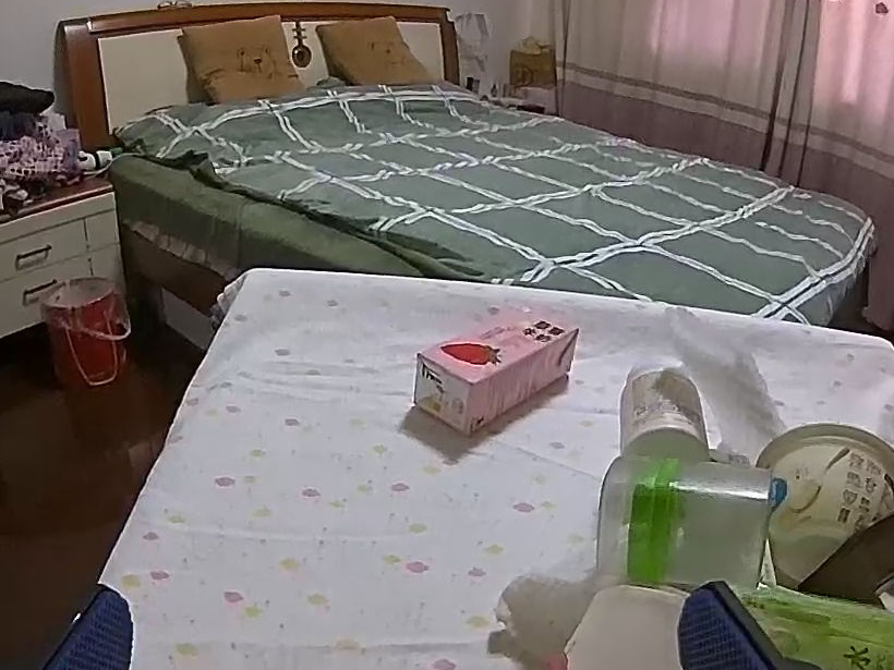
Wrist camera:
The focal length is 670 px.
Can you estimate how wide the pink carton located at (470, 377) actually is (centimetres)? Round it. 6 cm.
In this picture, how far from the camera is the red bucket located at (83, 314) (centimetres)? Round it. 173 cm.
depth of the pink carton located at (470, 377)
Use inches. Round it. 16 in.
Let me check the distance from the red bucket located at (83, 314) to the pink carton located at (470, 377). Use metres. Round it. 1.63 m.
